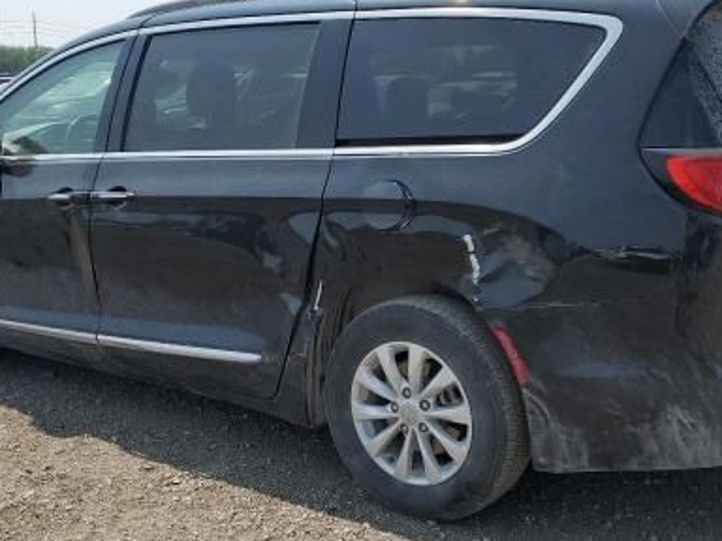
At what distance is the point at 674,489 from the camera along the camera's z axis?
3656 mm

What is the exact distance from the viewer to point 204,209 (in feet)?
12.7

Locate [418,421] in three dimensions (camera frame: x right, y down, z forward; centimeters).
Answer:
(20, 52, 337)

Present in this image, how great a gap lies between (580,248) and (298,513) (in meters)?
1.43

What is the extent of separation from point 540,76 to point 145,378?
2.19m

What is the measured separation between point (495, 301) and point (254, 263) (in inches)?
41.0

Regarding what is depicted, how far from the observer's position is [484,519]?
11.3ft

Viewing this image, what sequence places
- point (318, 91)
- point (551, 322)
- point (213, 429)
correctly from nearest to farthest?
point (551, 322), point (318, 91), point (213, 429)

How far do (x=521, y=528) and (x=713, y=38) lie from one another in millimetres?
1758

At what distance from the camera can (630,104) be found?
2957 millimetres

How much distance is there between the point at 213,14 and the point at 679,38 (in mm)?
2018

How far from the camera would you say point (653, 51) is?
2.97 metres

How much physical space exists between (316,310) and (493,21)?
1.21 m

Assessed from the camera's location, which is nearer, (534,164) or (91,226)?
(534,164)

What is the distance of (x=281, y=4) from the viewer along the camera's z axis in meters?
3.93

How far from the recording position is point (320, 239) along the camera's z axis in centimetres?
354

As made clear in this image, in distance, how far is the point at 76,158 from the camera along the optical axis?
4.40 m

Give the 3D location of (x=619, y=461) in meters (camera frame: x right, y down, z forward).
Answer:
(0.81, 0.60, 3.06)

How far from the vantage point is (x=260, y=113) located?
3.84m

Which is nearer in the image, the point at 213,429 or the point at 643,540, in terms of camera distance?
the point at 643,540

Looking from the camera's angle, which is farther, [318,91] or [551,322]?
[318,91]

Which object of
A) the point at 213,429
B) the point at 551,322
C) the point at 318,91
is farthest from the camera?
the point at 213,429

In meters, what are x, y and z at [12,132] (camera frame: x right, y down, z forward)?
(-1.71, -0.68, 4.81)
